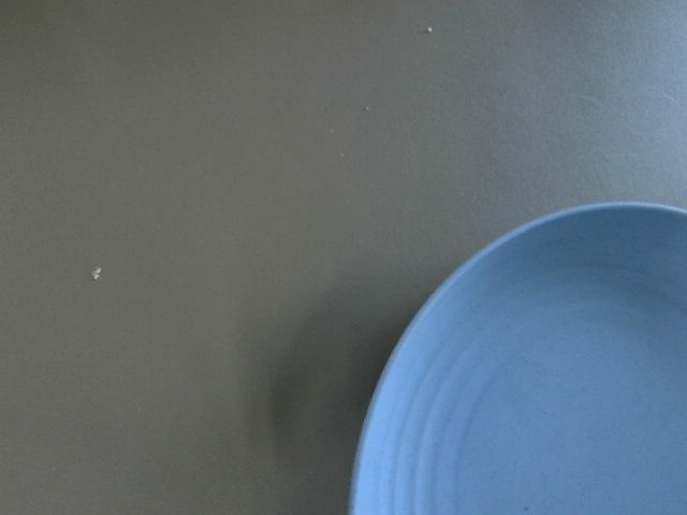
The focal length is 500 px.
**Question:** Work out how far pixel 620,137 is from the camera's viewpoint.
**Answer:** 23.4 cm.

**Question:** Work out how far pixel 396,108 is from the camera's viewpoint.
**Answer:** 21.6 cm.

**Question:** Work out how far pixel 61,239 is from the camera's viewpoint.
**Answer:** 18.3 cm.

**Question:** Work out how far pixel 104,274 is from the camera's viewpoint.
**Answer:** 18.4 cm.

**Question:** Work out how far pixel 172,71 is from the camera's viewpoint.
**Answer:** 20.1 cm.

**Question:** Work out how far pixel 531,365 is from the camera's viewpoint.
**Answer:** 20.5 cm.

